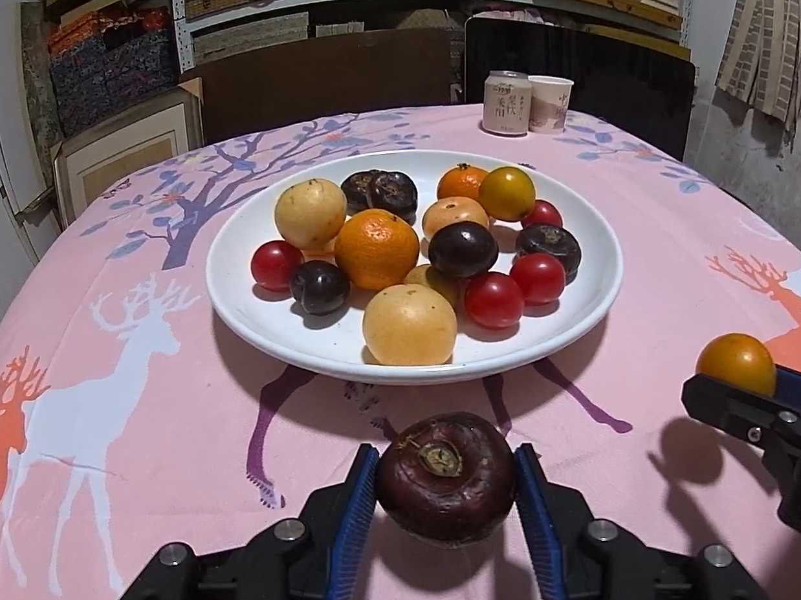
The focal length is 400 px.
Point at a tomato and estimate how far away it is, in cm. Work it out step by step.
Pixel: (495, 303)
Edge pixels: (464, 300), (524, 300)
Size in pixels = 524 - 464 = 60 px
True size ≈ 3.0 cm
Distance from the camera = focal length × true size / size in pixels = 400 × 3.0 / 60 = 20.0 cm
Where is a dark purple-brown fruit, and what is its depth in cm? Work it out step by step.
Pixel: (444, 481)
Edge pixels: (404, 529), (496, 428)
Size in pixels = √((496 - 404)² + (529 - 428)²) = 137 px
True size ≈ 4.0 cm
Distance from the camera = focal length × true size / size in pixels = 400 × 4.0 / 137 = 11.7 cm
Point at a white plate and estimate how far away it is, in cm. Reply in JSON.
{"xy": [319, 344], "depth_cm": 19.4}
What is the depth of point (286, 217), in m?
0.191
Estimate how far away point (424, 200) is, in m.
0.305
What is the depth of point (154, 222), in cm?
31.4
